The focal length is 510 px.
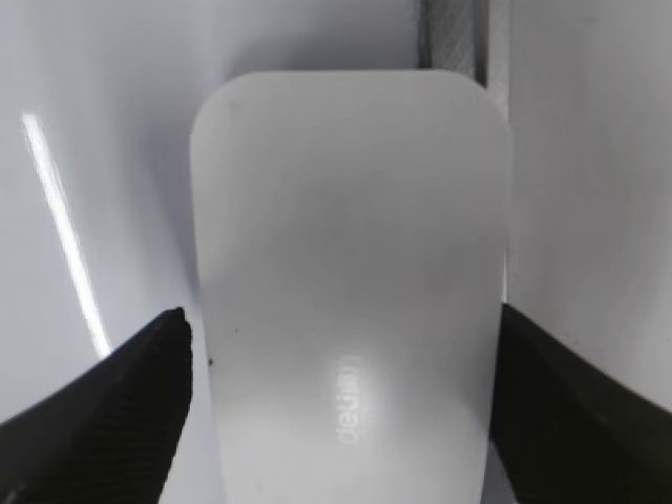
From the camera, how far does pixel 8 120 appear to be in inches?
5.22

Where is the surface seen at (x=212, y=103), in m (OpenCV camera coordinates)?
(-0.025, -0.025, 0.101)

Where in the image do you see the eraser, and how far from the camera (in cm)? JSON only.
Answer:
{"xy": [347, 210], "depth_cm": 10.3}

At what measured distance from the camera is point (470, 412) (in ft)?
0.37

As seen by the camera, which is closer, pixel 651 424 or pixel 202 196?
pixel 651 424

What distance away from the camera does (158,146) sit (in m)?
0.13

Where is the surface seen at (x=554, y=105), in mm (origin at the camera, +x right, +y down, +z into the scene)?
(53, -31, 127)

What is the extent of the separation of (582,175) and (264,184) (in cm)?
8.3

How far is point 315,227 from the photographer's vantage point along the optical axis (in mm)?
104

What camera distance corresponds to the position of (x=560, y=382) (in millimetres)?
86

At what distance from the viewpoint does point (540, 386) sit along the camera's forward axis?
9.1 centimetres

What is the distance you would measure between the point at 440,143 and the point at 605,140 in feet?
0.18

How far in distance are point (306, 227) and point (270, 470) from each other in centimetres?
6.0

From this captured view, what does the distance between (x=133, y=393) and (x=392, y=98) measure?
2.78 inches

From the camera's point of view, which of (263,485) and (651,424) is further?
(263,485)

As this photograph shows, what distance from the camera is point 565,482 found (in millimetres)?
83

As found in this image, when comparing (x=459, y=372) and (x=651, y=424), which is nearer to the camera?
(x=651, y=424)

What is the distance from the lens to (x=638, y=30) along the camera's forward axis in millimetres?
120
